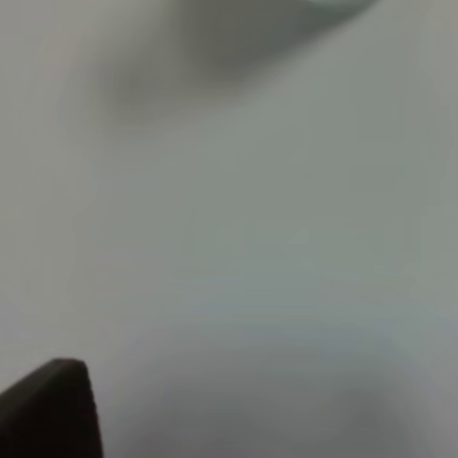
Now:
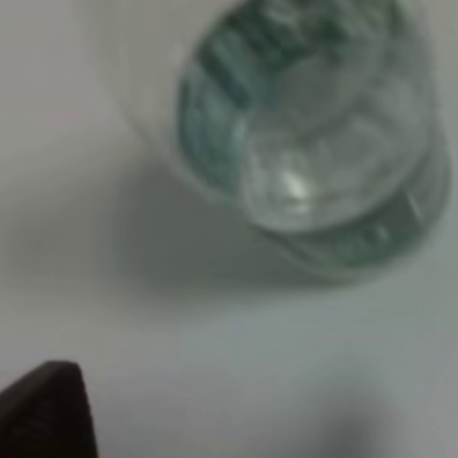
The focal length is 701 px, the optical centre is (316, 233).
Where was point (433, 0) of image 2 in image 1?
out of view
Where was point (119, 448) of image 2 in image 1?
[275, 206]
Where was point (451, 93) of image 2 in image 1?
out of view
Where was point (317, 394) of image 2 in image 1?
[393, 117]
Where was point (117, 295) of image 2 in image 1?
[233, 108]
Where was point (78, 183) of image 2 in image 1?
[175, 41]
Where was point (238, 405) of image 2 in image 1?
[342, 147]
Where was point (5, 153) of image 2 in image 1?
[118, 42]
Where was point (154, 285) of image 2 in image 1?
[255, 90]
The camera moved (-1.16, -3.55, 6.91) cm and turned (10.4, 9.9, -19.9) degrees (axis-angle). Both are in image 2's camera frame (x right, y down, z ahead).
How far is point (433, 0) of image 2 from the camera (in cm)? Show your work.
Same point in image 1: out of view, so can't triangulate
Estimated depth ≈ 21.0 cm
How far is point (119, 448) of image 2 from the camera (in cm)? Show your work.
Same point in image 1: (275, 206)
Lens distortion: small
Corrected for the turn = (275, 206) rotated by (-10.4, -9.9, 19.9) degrees = (142, 298)
Shift in y = 298 − 448 = -150 px
Pixels from centre = 298 − 233 = 65 px
Depth = (focal length × move down − pixels from centre × move ahead) / shift = (701 × (-3.55) − 65 × 6.91) / (-150) = (-2488.55 − 449.15) / (-150) = -2937.7 / (-150) = 19.6 cm
